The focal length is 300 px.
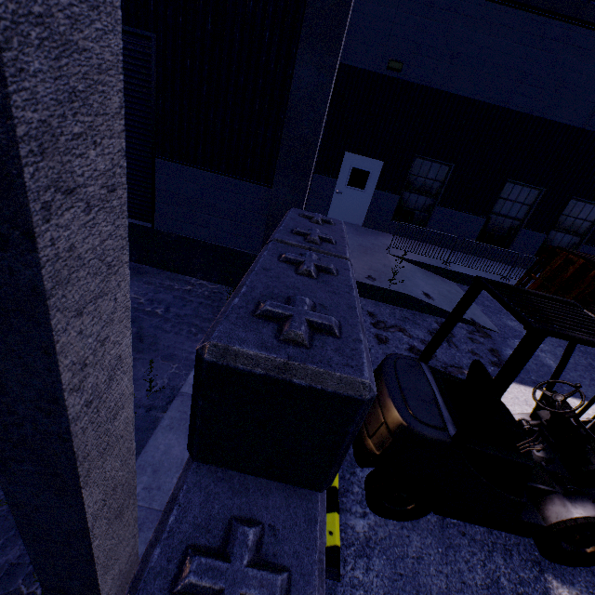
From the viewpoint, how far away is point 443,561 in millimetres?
2615

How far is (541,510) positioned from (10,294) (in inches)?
158

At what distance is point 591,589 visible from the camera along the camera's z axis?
2689 mm

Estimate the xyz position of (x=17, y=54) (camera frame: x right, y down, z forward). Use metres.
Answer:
(-0.38, -0.33, 0.40)

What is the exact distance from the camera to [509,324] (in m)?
7.71

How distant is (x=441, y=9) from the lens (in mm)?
9078

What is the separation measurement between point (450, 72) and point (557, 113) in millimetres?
3890

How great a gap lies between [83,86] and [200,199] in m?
6.38

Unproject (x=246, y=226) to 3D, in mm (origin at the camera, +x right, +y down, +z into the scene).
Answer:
(-1118, -1570, 6566)

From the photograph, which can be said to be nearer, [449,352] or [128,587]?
[128,587]

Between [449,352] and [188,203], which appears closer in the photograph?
[449,352]

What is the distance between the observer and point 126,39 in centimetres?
548

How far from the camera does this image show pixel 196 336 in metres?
5.71

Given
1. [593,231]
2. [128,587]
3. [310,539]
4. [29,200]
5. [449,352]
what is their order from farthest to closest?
[593,231] > [449,352] > [310,539] > [128,587] > [29,200]

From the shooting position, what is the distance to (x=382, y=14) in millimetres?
9258

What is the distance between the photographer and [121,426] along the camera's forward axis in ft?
3.21

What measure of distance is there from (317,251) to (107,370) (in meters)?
2.72

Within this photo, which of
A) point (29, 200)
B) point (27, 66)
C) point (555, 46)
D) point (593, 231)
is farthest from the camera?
point (593, 231)

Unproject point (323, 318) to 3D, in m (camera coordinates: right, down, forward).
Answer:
(0.16, 0.13, 1.92)

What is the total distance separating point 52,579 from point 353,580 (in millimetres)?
2159

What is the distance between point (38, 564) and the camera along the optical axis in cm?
111

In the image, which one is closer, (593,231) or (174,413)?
(174,413)

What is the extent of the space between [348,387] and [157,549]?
131cm
